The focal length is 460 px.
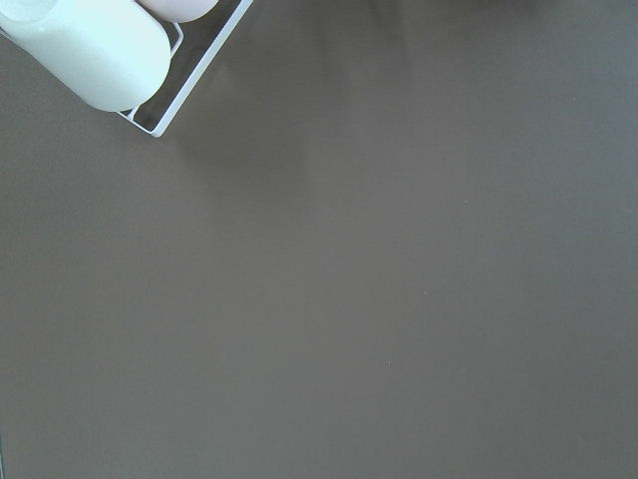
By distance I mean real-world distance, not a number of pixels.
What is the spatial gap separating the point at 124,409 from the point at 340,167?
0.277 meters

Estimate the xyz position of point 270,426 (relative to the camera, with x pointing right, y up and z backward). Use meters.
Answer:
(-0.041, -0.154, -0.387)

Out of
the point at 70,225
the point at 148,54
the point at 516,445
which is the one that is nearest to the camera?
the point at 148,54

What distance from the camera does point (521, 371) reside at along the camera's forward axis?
0.377 meters

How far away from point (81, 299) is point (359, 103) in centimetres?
29.4

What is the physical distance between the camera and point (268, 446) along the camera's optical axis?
38.7cm

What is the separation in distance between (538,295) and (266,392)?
23.8cm

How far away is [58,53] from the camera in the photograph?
26.1cm

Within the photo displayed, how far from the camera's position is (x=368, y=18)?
0.398 meters

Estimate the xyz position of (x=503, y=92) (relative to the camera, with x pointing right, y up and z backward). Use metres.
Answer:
(0.154, 0.126, -0.388)

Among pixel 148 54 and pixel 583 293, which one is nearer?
pixel 148 54

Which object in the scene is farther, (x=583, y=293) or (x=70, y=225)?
(x=70, y=225)

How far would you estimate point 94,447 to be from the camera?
395mm

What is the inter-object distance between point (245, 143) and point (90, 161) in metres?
0.139

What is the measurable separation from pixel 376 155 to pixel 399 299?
123 millimetres

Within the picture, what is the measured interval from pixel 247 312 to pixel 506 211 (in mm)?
232

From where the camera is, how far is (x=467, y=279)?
1.257 feet

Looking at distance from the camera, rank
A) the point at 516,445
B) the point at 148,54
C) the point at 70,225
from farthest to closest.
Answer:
1. the point at 70,225
2. the point at 516,445
3. the point at 148,54

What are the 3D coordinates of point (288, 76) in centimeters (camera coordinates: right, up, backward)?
(-2.7, 14.3, -40.0)

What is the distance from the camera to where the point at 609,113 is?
382mm

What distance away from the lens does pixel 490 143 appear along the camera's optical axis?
1.270ft

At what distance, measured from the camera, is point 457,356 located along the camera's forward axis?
38.1cm

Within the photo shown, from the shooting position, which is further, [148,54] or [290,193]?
[290,193]
